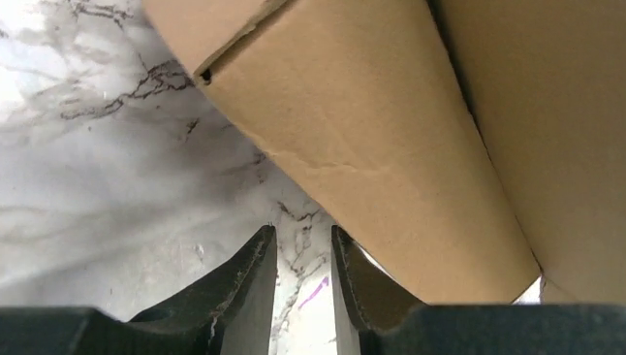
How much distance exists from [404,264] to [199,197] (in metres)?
0.089

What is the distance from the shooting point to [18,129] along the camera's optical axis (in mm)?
131

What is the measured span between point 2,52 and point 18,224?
0.052m

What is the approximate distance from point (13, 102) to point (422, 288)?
151 mm

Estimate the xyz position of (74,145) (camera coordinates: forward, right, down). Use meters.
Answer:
(0.143, -0.080, -0.011)

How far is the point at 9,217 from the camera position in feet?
0.427

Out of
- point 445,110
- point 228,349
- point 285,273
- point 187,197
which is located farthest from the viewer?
point 285,273

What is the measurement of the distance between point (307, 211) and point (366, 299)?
146 millimetres

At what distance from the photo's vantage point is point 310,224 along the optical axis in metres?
0.229

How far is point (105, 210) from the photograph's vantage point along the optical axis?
150 mm

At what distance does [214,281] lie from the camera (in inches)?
3.70

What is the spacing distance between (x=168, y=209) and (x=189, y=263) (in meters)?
0.025

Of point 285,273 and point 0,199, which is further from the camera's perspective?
point 285,273

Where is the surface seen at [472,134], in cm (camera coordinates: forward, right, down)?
(13.9, 5.3, -1.4)

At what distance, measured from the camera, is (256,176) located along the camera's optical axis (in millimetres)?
201

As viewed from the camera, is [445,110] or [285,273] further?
[285,273]

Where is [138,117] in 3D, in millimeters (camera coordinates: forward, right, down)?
(158, -65, -22)

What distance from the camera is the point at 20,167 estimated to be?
0.132m

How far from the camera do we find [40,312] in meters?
0.034

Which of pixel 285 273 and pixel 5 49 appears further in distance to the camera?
pixel 285 273

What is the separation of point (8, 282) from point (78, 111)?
0.058 meters

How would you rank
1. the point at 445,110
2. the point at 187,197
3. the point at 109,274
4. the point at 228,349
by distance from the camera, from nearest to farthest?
the point at 228,349
the point at 445,110
the point at 109,274
the point at 187,197

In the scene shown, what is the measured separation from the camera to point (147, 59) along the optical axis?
0.527 feet
